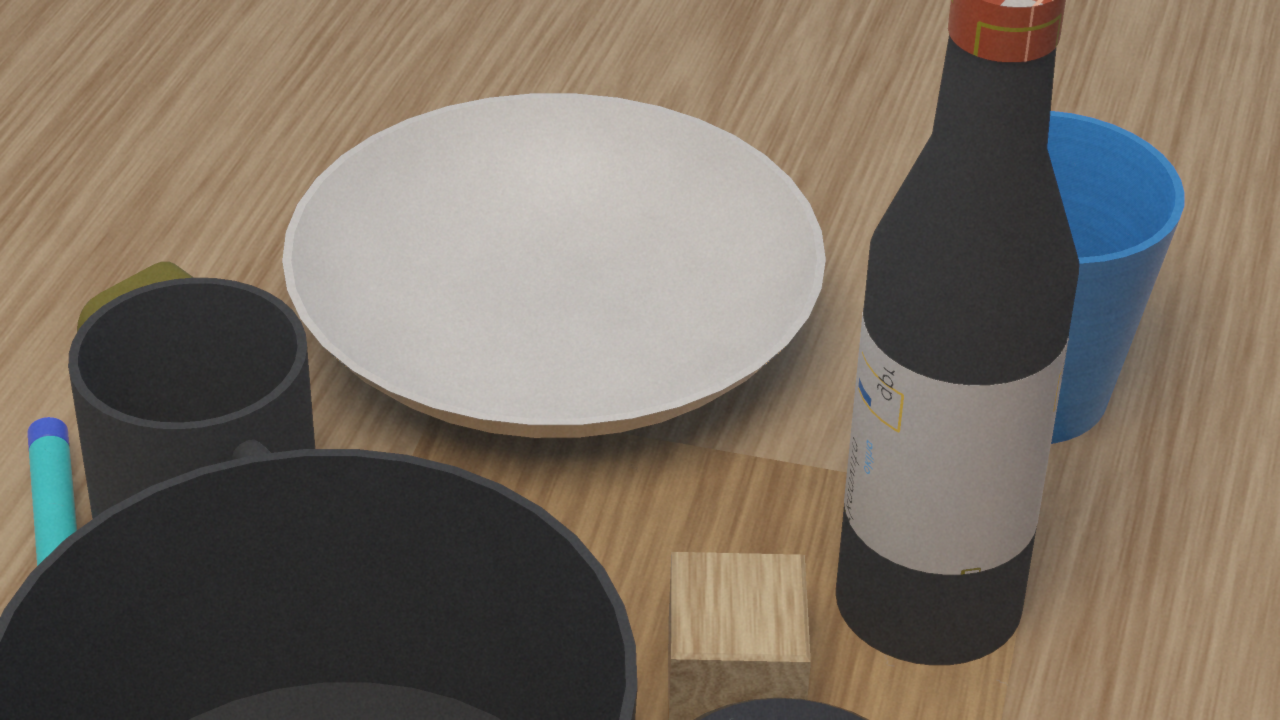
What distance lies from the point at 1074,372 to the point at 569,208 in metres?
0.21

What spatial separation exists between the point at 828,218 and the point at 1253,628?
9.70 inches

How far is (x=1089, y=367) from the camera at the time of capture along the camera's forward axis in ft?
2.81

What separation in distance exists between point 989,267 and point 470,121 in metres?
0.31

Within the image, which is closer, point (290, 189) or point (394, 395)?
point (394, 395)

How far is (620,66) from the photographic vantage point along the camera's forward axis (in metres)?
1.06

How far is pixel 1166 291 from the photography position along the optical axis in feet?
3.12

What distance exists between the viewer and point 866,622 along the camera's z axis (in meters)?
0.80

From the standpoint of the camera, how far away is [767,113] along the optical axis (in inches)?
40.65

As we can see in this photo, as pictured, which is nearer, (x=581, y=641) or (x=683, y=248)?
(x=581, y=641)

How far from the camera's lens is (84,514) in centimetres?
84.7

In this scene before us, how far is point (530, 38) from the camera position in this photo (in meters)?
1.07

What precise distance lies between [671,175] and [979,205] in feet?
0.89

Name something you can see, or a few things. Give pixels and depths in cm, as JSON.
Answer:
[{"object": "block", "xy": [736, 630], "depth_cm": 76.1}]

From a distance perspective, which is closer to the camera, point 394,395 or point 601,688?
point 601,688

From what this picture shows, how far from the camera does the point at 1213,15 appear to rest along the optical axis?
1.10 meters

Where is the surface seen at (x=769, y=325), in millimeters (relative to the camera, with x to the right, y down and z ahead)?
(45, -12, 894)

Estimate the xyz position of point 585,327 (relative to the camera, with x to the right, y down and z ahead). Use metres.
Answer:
(-0.019, -0.012, 0.918)
